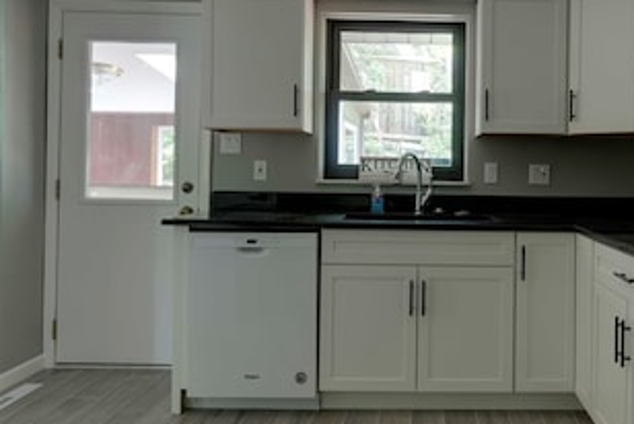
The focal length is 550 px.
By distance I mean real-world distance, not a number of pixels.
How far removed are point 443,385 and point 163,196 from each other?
201 centimetres

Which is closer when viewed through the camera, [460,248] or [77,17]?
[460,248]

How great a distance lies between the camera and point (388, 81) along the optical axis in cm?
334

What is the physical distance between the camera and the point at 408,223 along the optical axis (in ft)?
8.80

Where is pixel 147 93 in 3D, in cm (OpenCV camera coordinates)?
(-98, -73, 360)

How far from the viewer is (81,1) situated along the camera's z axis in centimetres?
362

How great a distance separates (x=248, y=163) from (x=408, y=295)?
1.29m

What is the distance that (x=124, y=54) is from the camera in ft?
11.9

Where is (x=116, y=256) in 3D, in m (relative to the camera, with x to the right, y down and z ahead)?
(-1.15, 0.25, 3.69)

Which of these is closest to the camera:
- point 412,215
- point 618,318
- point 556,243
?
point 618,318

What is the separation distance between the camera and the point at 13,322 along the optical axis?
357 centimetres

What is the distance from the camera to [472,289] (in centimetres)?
265

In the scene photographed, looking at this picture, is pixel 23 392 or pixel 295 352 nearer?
pixel 295 352

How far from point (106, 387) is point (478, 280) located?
2.13 metres

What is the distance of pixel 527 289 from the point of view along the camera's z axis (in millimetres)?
2590

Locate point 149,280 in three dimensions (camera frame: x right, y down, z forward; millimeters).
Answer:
(-957, 400, 3662)

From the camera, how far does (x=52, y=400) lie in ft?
10.8

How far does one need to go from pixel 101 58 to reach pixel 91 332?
1658 mm

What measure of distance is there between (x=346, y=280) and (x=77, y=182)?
1880 millimetres

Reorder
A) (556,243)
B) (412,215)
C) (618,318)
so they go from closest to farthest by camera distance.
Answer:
1. (618,318)
2. (556,243)
3. (412,215)

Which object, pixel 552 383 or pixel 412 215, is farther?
pixel 412 215

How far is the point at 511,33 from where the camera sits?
2.81 metres

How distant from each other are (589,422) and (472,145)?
1.59 metres
